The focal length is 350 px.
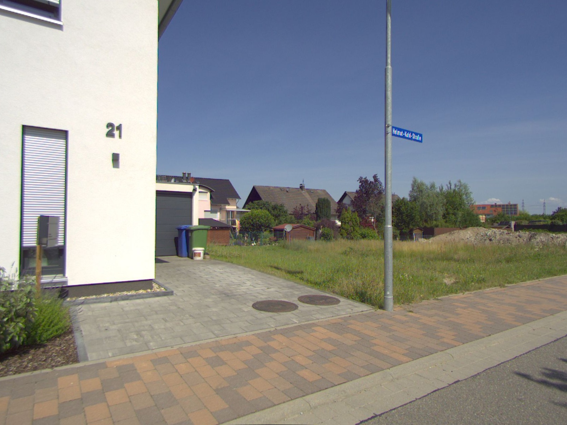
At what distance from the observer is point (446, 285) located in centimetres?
746

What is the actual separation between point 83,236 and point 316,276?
16.6ft

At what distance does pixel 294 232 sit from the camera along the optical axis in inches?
1605

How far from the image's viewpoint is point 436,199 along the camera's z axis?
5678cm

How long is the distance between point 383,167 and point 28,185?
5.52 metres

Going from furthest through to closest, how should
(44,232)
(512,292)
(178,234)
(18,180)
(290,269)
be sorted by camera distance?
(178,234), (290,269), (512,292), (18,180), (44,232)

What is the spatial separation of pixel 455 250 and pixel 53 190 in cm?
2211

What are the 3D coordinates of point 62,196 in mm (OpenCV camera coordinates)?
(-3531, -246, 5484)

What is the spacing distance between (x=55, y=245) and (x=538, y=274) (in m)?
11.2

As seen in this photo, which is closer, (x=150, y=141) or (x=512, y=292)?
(x=150, y=141)

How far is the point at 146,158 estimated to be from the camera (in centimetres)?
612

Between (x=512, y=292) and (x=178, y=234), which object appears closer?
(x=512, y=292)

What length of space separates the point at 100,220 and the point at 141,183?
910mm

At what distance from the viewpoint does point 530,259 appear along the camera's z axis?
39.7 ft

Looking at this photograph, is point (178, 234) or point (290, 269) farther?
point (178, 234)

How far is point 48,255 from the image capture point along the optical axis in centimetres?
551

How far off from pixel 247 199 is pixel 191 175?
1498 cm

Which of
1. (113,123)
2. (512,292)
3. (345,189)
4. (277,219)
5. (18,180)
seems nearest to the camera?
(18,180)

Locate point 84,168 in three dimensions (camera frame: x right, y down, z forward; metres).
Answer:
(-3.22, -0.68, 5.57)

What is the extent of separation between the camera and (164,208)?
12.2m

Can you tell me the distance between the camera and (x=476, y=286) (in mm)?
7492

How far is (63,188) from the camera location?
18.1ft

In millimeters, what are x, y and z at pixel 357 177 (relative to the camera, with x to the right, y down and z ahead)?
(10436, -4722, 49596)
